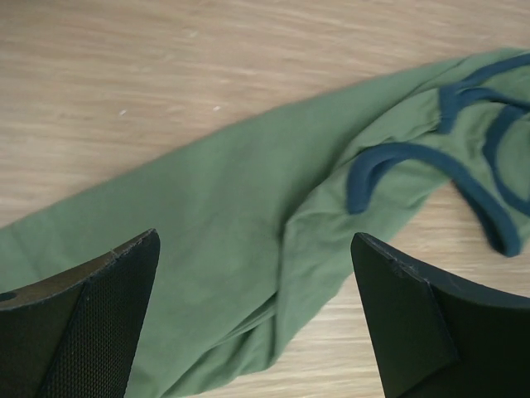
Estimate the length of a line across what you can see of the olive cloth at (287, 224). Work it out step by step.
Actual size ~ 18.5 cm
Opposite edges: (242, 122), (323, 304)
Apparent size = sqrt((323 - 242)**2 + (304 - 122)**2) = 199 px
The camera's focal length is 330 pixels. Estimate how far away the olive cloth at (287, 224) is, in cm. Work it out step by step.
Distance = focal length * actual size / apparent size = 330 * 18.5 / 199 = 30.7 cm
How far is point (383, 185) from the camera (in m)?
0.32
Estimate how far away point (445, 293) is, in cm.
7.9
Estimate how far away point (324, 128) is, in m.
0.32
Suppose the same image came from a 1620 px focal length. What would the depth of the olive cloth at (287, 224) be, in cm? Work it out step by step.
Distance = focal length * actual size / apparent size = 1620 * 18.5 / 199 = 150.6 cm
